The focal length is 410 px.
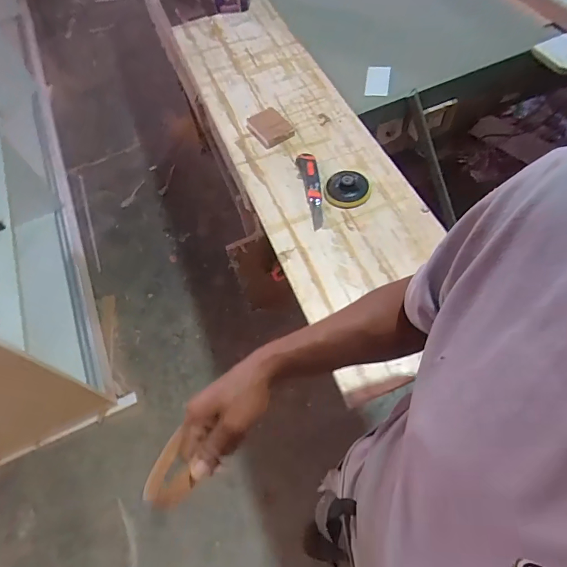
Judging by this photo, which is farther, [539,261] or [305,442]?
[305,442]

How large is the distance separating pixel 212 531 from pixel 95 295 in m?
1.07

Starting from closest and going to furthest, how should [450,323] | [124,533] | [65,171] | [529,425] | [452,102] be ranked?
[529,425]
[450,323]
[452,102]
[124,533]
[65,171]

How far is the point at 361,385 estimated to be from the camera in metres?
0.65

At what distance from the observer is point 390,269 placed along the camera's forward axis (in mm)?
758

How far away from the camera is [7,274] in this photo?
4.641 ft

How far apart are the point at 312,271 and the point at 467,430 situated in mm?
516

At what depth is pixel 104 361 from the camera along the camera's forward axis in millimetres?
1584

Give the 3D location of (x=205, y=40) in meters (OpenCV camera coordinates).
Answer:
(-0.232, -0.721, 1.207)

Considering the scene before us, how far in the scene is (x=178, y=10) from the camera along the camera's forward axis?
127.1 centimetres

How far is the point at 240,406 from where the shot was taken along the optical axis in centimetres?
43.0

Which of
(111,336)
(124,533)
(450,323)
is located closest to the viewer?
(450,323)

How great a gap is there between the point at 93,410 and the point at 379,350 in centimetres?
133.4

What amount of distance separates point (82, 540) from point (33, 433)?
1.316 feet

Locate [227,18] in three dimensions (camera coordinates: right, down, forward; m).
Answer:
(-0.169, -0.806, 1.238)

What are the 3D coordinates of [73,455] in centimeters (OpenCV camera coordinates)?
(-74.8, 61.2, 145.1)

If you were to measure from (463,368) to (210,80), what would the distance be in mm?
1070

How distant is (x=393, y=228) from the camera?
80.8 cm

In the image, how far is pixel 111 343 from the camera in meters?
1.63

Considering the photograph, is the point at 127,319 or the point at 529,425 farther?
the point at 127,319

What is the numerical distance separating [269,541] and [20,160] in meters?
1.78

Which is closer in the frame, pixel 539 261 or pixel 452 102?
pixel 539 261

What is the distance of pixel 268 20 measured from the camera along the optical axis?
4.029ft
